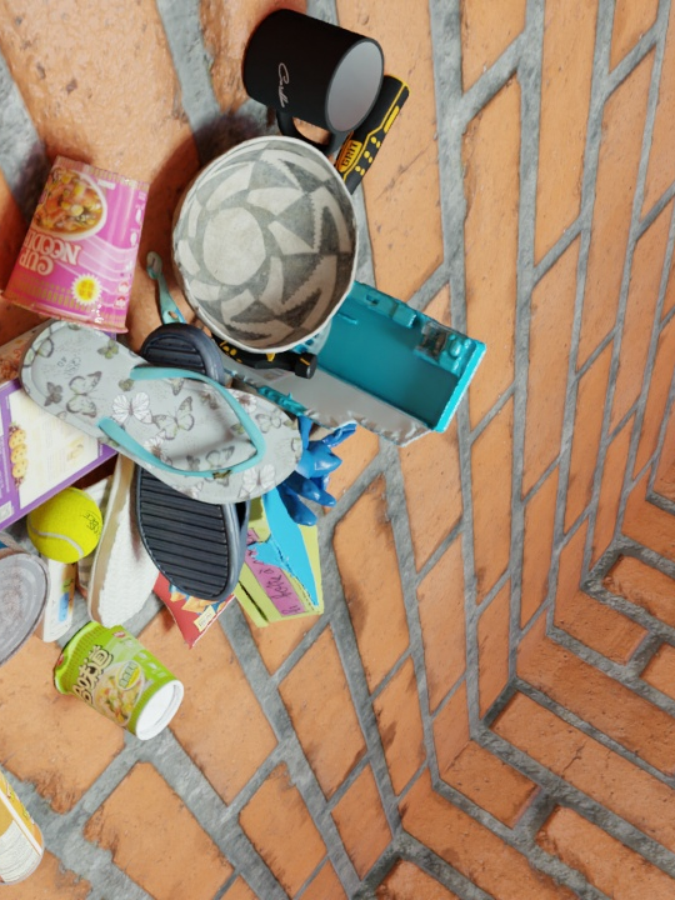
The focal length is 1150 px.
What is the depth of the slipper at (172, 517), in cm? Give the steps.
Opposite edges: (192, 326), (190, 595)
True size parallel to the image plane ≈ 24.0 cm
Size in the image = √((192 − 190)² + (595 − 326)²) = 269 px
Distance = focal length × true size ÷ size in the image = 1150 × 24.0 ÷ 269 = 102.6 cm
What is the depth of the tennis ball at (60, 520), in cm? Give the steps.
Opposite edges: (36, 548), (99, 506)
True size parallel to the image plane ≈ 6.6 cm
Size in the image = √((99 − 36)² + (548 − 506)²) = 76 px
Distance = focal length × true size ÷ size in the image = 1150 × 6.6 ÷ 76 = 99.9 cm
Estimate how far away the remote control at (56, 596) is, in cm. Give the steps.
Opposite edges: (57, 561), (52, 642)
True size parallel to the image plane ≈ 7.7 cm
Size in the image = √((57 − 52)² + (642 − 561)²) = 81 px
Distance = focal length × true size ÷ size in the image = 1150 × 7.7 ÷ 81 = 109.3 cm
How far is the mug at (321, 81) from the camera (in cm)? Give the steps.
Opposite edges: (245, 49), (373, 107)
True size parallel to the image plane ≈ 11.7 cm
Size in the image = √((373 − 245)² + (107 − 49)²) = 141 px
Distance = focal length × true size ÷ size in the image = 1150 × 11.7 ÷ 141 = 95.4 cm
